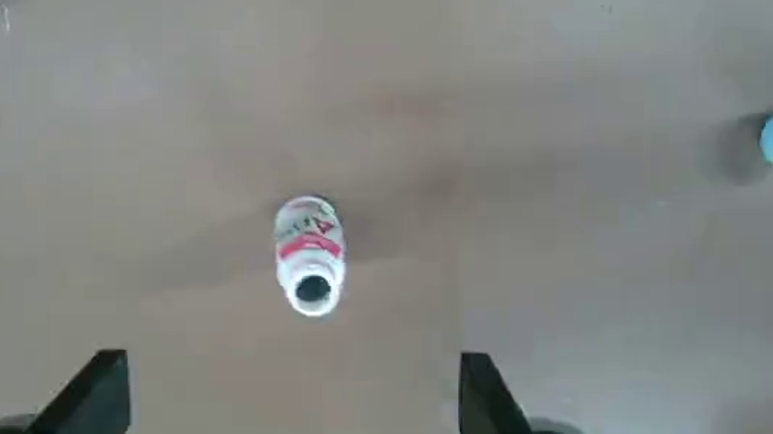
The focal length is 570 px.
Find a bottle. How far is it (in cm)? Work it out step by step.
Location: (309, 259)
Edges: (276, 259), (346, 254)
Size in the image = √((346 − 276)² + (259 − 254)²) = 70 px
True size ≈ 5.8 cm
Distance = focal length × true size ÷ size in the image = 570 × 5.8 ÷ 70 = 47.2 cm
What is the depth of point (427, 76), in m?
0.588
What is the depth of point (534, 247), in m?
0.630
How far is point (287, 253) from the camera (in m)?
0.462
